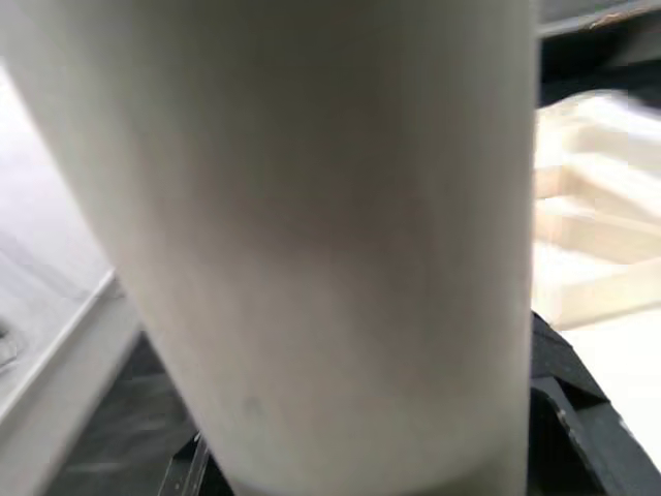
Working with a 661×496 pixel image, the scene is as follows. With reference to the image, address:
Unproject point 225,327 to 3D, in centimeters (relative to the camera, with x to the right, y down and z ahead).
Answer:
(-1.5, 1.2, 6.1)

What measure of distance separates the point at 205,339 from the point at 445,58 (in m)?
0.049

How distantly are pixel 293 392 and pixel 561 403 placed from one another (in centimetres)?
4.0

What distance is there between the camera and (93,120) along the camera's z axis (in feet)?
0.164

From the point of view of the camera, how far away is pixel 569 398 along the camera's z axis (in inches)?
2.54

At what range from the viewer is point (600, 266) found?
0.269m

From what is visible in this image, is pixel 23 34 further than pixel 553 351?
No

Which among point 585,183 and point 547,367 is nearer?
point 547,367

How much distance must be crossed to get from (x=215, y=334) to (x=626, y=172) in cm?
33.4

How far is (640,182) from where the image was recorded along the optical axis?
28.3 cm

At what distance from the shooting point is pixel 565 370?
69 mm

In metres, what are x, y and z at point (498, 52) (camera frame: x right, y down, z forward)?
(0.020, -0.023, 0.050)

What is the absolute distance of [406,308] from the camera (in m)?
0.060

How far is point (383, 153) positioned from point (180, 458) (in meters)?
0.053

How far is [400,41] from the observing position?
46mm

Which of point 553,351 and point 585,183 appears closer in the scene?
point 553,351

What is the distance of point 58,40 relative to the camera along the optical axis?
47 mm

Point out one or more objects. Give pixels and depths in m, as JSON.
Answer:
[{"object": "leg", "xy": [309, 239], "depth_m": 0.056}]
